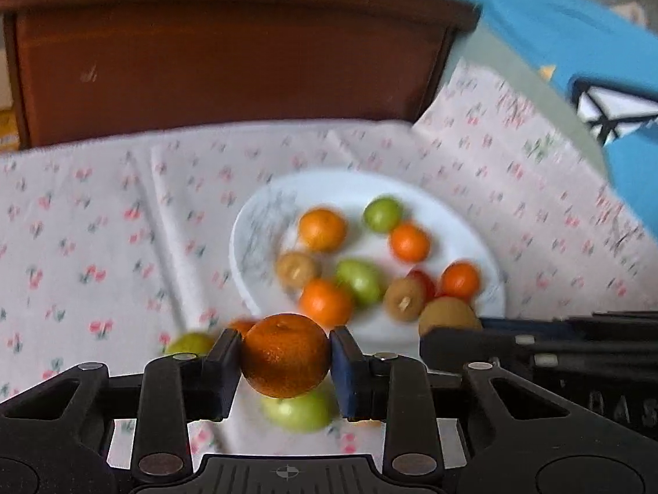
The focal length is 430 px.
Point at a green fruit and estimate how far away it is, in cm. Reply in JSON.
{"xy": [382, 216], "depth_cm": 32.4}
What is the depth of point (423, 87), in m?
0.476
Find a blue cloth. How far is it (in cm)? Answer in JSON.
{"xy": [534, 17], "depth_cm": 34.4}
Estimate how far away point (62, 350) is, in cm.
22.2
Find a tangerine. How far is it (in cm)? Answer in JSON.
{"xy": [286, 349], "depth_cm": 14.1}
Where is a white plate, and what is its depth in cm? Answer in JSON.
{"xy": [266, 221], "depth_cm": 31.7}
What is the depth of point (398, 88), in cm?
46.5
